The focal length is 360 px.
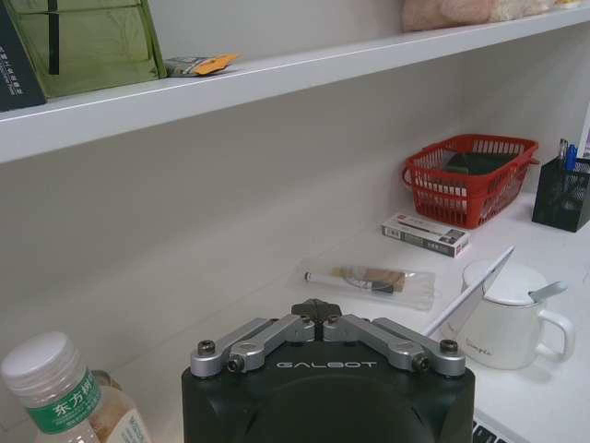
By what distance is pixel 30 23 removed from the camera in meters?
0.24

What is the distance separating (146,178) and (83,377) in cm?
25.2

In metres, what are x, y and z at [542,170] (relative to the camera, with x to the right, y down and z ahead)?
(0.434, -0.099, 0.632)

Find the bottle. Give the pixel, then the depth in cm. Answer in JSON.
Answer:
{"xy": [63, 398], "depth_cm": 23.6}

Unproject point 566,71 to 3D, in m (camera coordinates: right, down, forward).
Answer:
(0.491, -0.282, 0.652)

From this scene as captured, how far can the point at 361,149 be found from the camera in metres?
0.66

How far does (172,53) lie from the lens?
16.42 inches

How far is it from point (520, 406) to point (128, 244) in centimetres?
47.4

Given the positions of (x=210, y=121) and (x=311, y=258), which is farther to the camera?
(x=311, y=258)

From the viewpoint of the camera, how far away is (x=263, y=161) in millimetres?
539

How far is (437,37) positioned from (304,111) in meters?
0.26

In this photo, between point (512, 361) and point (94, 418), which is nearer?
point (94, 418)

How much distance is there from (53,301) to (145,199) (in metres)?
0.15

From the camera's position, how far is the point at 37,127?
0.548ft

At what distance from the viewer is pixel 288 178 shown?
576 mm

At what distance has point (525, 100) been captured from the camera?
72.1 centimetres

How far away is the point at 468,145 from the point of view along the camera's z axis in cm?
83.0

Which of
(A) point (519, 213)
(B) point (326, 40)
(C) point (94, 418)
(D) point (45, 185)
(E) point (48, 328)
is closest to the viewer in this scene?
(C) point (94, 418)
